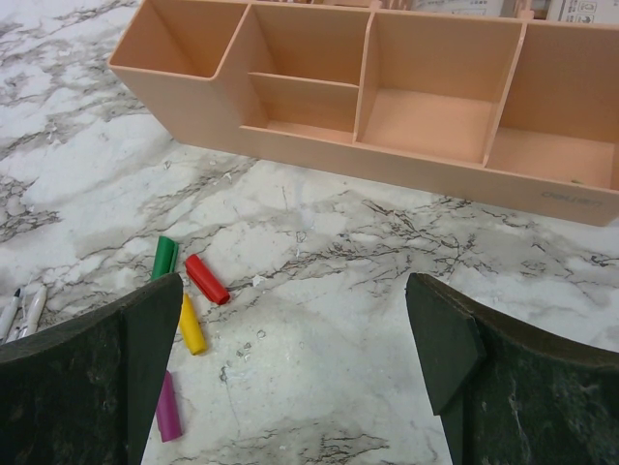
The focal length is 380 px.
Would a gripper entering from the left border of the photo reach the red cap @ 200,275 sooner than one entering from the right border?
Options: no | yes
yes
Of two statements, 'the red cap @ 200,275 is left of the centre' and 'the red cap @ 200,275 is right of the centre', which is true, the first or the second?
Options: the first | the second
the first
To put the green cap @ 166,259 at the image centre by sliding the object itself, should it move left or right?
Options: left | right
right
